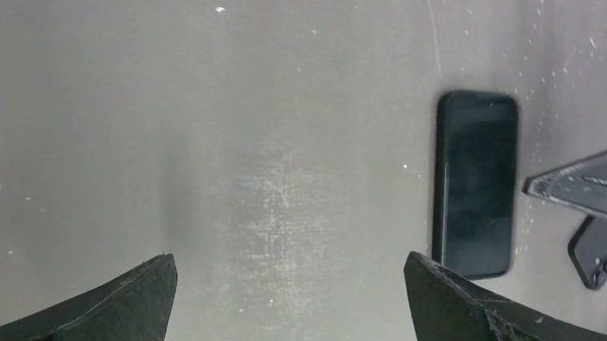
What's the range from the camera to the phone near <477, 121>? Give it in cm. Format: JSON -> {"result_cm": 31.3}
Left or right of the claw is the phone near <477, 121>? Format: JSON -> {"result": "right"}
